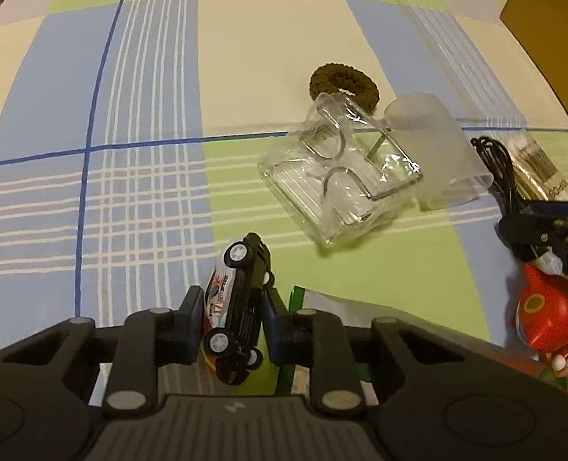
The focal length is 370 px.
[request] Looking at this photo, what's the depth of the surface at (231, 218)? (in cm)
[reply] About 19.2 centimetres from the camera.
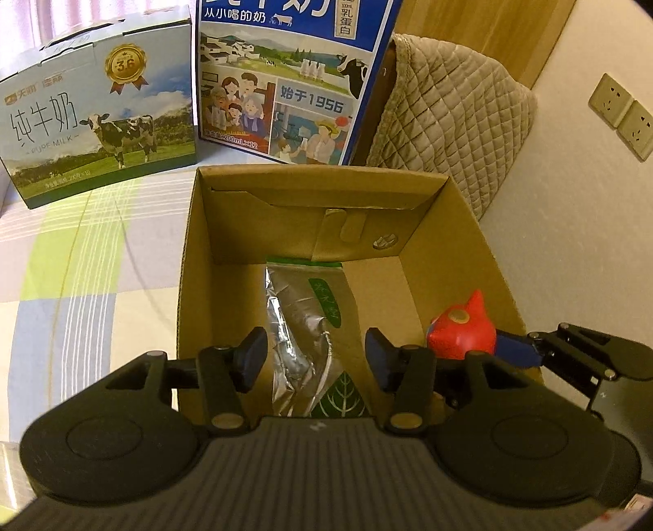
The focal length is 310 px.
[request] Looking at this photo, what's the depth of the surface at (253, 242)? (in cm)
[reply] About 27.6 centimetres from the camera.
